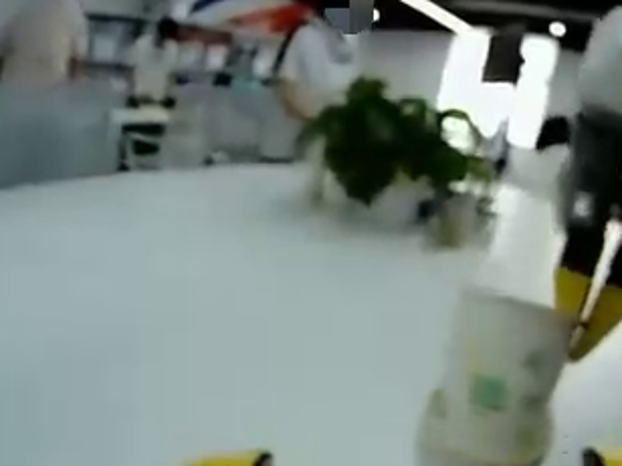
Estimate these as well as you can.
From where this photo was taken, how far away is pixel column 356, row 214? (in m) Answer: 0.974 meters
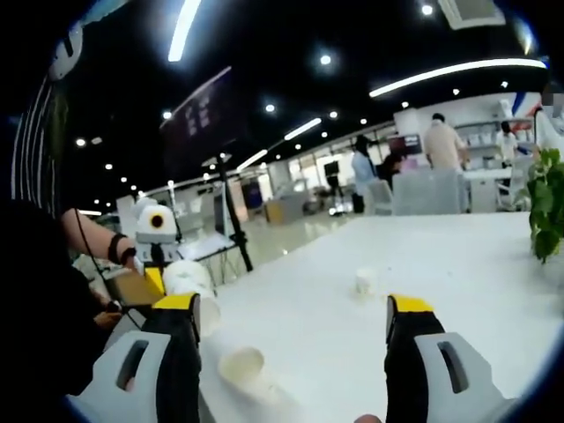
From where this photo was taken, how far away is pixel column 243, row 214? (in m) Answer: 5.320 meters
